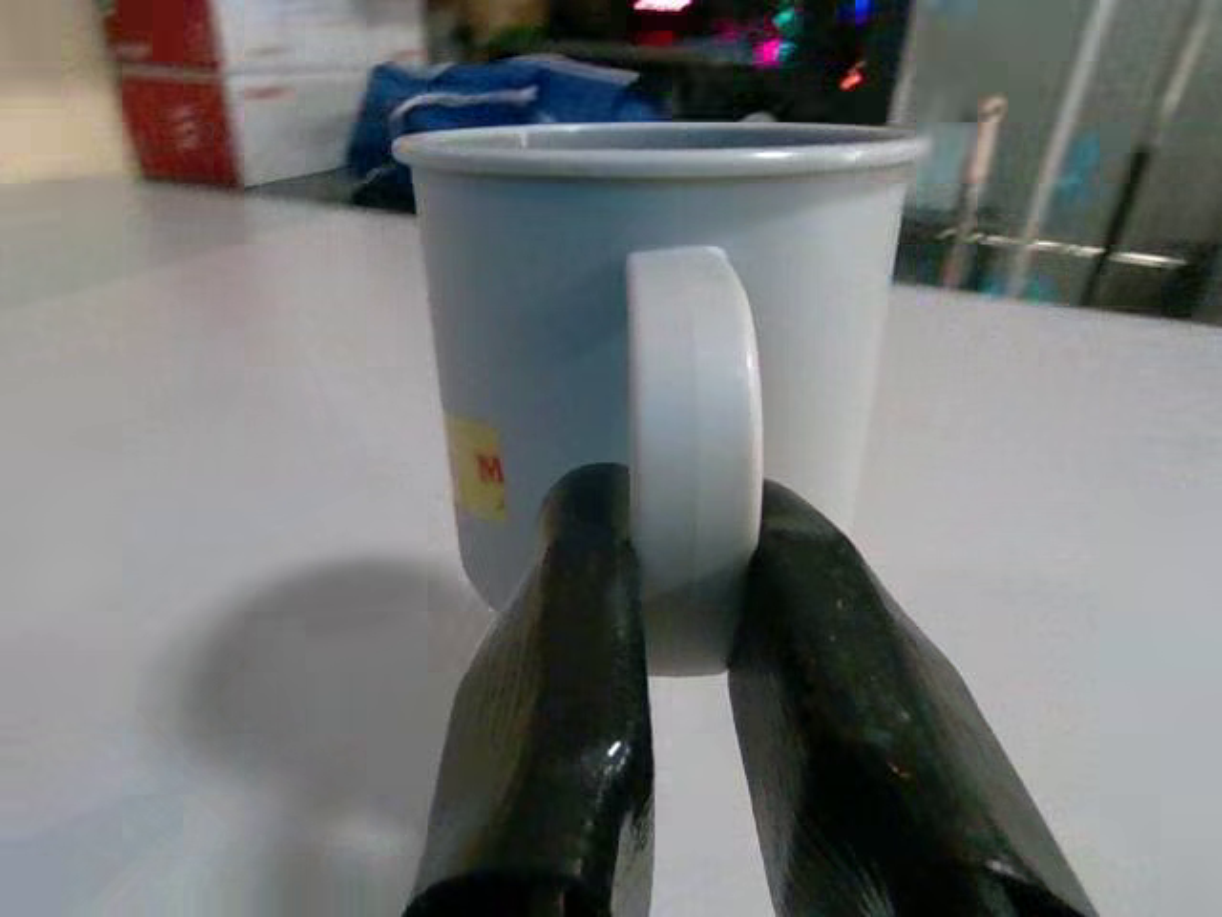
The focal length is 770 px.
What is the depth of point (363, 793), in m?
0.164
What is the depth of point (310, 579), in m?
0.223
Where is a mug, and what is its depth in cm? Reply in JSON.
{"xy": [659, 295], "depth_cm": 8.5}
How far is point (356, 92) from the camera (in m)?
0.918
